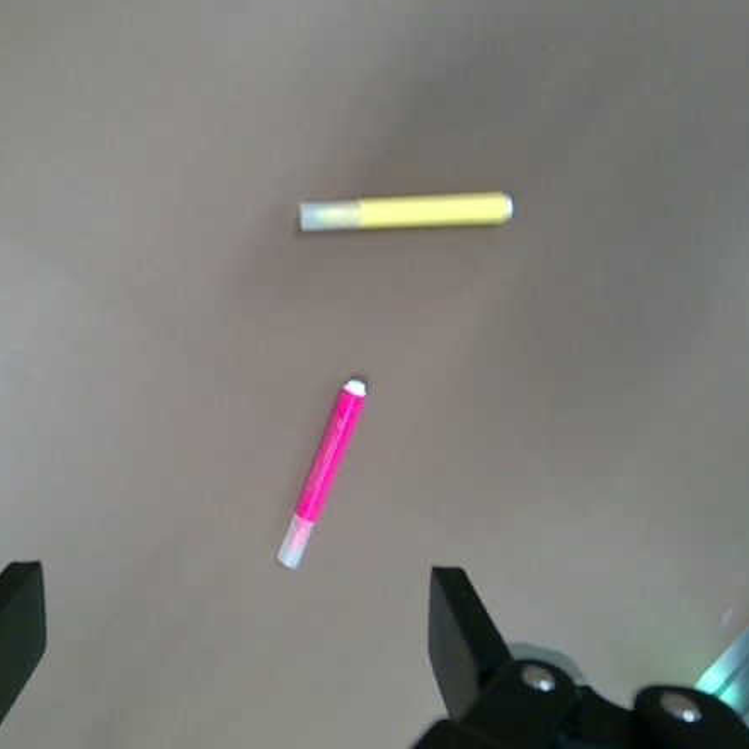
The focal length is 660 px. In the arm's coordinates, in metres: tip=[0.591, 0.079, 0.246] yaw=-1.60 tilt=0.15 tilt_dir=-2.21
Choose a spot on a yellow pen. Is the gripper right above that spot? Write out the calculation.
Yellow pen: pixel (462, 208)
Where the gripper would land: (215, 360)
Gap right in the image ≈ 0.152 m
Gap up in the image ≈ 0.090 m
Image right, in the arm's axes = (cos(yaw), sin(yaw)) = (cos(-1.60), sin(-1.60)) = (-0.029, -1.000)
Image up, in the arm's axes = (-sin(yaw), cos(yaw)) = (1.000, -0.029)
Move = gap right × image right + gap up × image up = 0.152 × (-0.029, -1.000) + 0.090 × (1.000, -0.029) = (0.086, -0.155) m
Target = tip + move = (0.591, 0.079) + (0.086, -0.155) = (0.677, -0.076) m
Length of the move = √(0.086² + (-0.155)²) = 0.177 m
Lined up (within 0.02 m)? 0.177 ≥ 0.02, so no
